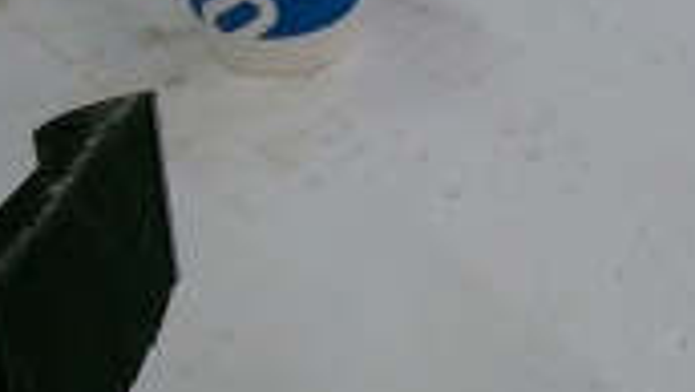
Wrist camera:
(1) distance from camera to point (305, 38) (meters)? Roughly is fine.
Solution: 0.30
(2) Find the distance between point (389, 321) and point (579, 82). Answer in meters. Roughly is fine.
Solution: 0.13
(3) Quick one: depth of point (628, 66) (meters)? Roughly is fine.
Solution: 0.31
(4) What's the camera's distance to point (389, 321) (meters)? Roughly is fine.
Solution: 0.23
